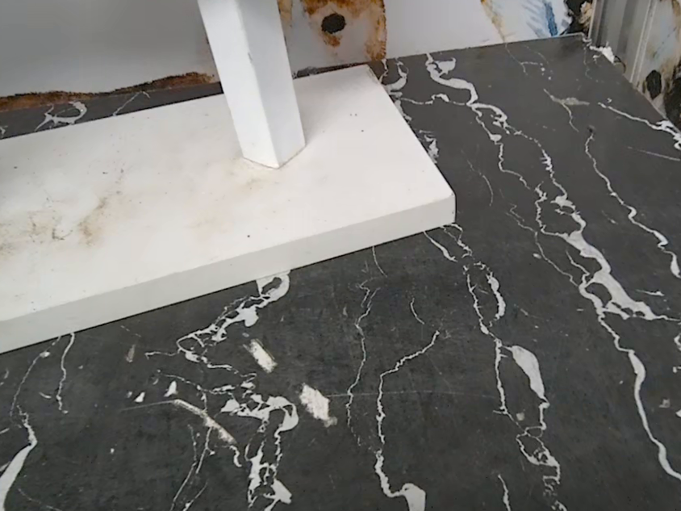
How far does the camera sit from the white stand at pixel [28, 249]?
0.289 metres

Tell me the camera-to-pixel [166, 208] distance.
0.297 metres

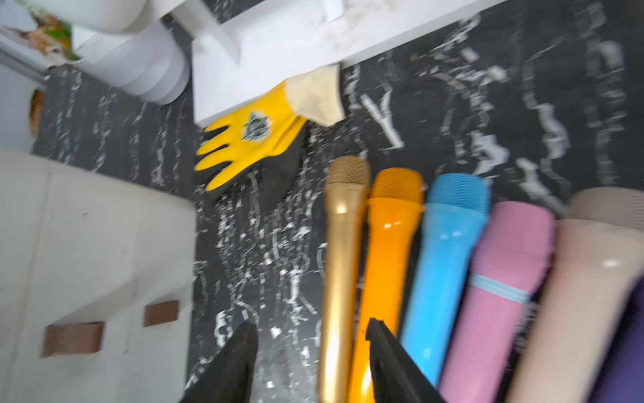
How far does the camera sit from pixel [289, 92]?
0.278 metres

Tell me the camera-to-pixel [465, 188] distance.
0.185 metres

